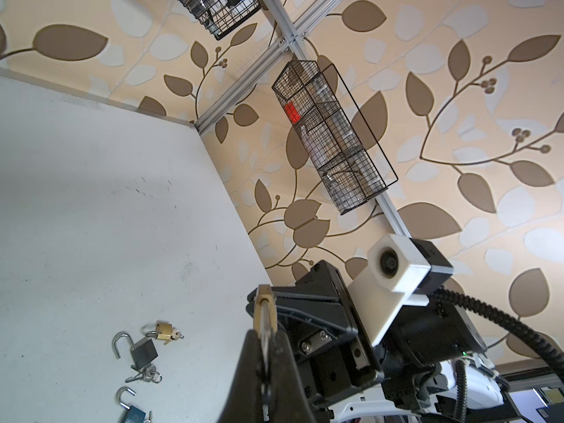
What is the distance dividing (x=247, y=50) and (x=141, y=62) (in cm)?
29.2

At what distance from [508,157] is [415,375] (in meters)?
0.576

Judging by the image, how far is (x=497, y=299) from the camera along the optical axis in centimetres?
62.0

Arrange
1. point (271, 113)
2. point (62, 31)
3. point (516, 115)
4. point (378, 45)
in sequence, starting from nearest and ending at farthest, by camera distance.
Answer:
point (62, 31)
point (516, 115)
point (378, 45)
point (271, 113)

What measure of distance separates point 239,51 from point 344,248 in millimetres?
624

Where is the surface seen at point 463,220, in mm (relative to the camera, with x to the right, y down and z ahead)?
(457, 22, 625)

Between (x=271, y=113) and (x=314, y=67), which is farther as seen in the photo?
(x=271, y=113)

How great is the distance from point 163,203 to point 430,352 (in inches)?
20.96

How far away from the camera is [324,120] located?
0.659 meters

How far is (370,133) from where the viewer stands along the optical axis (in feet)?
2.187

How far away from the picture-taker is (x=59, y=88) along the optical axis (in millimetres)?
450

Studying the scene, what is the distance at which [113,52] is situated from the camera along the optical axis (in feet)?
1.540

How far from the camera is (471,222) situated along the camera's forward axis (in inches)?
24.39

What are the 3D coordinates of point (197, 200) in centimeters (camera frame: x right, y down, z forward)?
(-23.4, -2.9, 63.8)

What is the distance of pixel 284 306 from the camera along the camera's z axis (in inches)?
6.65

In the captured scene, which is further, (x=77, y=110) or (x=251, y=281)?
(x=251, y=281)

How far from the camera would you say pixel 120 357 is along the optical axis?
1.093 ft

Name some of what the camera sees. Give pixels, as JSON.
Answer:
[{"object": "padlock", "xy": [264, 311]}]
